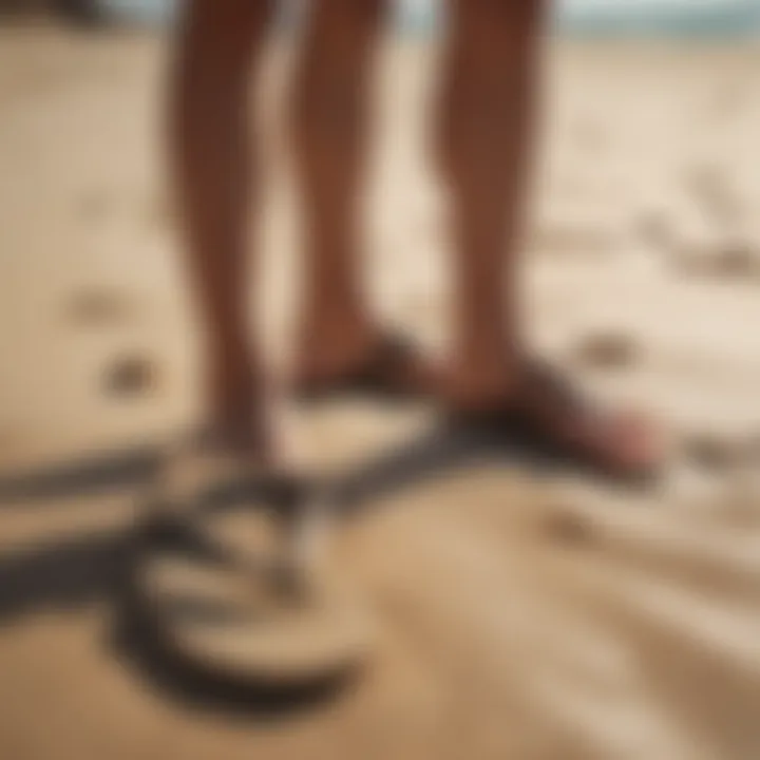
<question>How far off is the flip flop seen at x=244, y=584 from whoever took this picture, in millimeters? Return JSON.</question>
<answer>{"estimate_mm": 1593}</answer>
